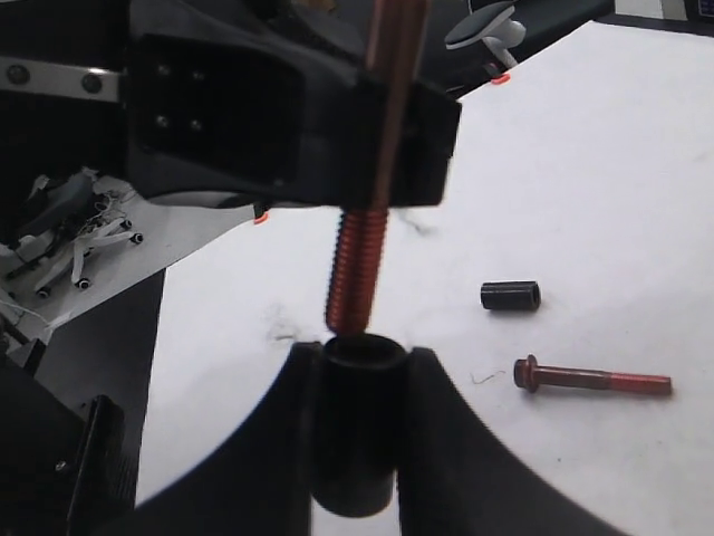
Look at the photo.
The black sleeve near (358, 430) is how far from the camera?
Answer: It's 4.2 inches away.
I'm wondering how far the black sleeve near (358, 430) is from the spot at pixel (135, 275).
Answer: Approximately 73.2 inches.
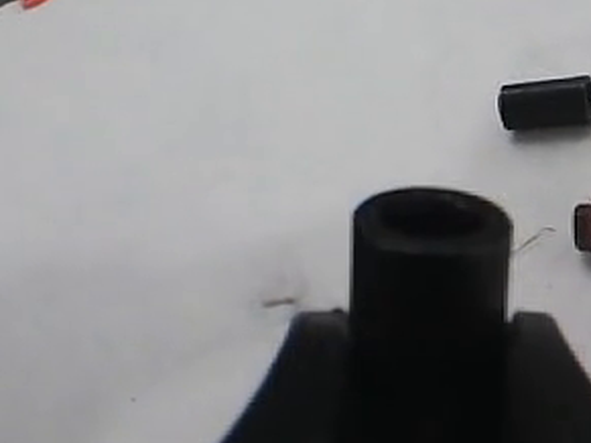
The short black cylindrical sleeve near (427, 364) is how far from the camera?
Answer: It's 4.2 inches away.
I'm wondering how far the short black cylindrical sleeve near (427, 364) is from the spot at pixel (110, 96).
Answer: Approximately 16.3 inches.
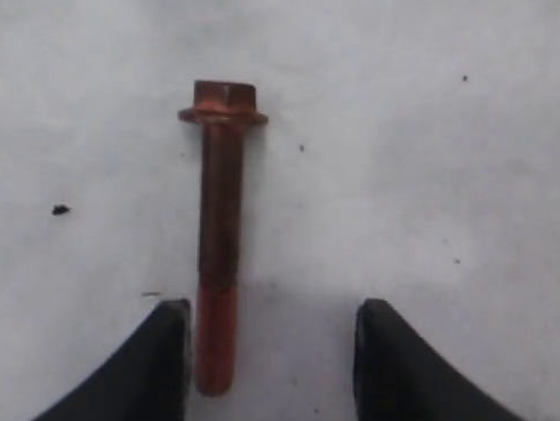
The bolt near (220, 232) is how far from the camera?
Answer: It's 5.1 inches away.
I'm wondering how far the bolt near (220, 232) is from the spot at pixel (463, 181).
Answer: Approximately 2.3 inches.
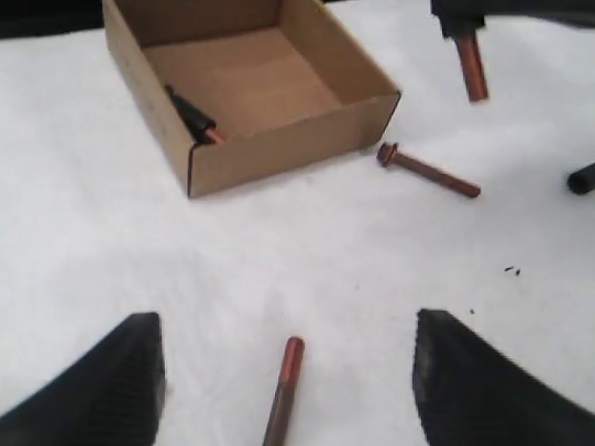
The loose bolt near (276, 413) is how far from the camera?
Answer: It's 10.4 inches away.
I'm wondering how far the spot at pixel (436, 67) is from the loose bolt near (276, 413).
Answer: Approximately 12.8 inches.
